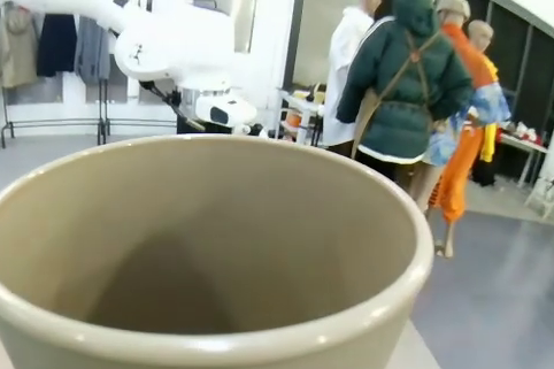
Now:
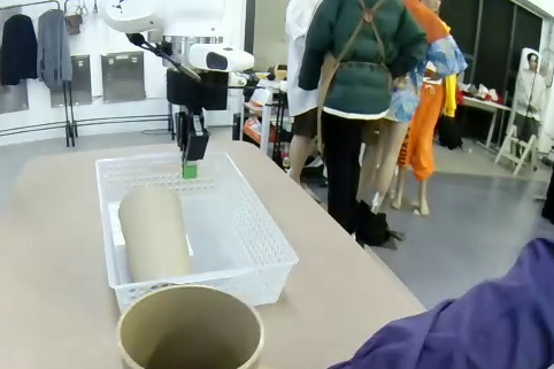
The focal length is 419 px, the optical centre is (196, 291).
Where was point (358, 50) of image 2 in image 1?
[400, 90]
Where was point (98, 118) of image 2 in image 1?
[131, 119]
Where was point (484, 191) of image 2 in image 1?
[510, 234]
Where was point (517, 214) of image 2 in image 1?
[539, 262]
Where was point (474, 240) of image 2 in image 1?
[494, 289]
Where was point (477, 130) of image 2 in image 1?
[511, 167]
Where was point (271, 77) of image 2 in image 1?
[310, 98]
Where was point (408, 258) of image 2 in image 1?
[426, 302]
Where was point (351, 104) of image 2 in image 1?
[387, 145]
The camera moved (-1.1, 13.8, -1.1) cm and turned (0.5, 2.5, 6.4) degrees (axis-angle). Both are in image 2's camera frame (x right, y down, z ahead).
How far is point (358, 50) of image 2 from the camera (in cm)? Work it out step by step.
Same point in image 1: (400, 90)
Lens distortion: too large to triangulate
Depth by eye: about 151.0 cm
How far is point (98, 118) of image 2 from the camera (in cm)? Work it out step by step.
Same point in image 1: (131, 119)
Lens distortion: too large to triangulate
Depth by eye: about 360.0 cm
